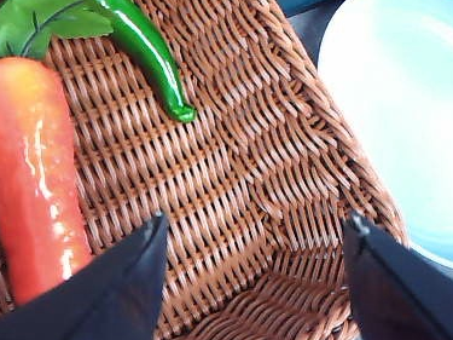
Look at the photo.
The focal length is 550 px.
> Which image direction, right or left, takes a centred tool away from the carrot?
Right
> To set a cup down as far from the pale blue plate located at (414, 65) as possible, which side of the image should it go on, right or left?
Left
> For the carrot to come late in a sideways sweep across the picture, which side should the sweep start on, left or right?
Right
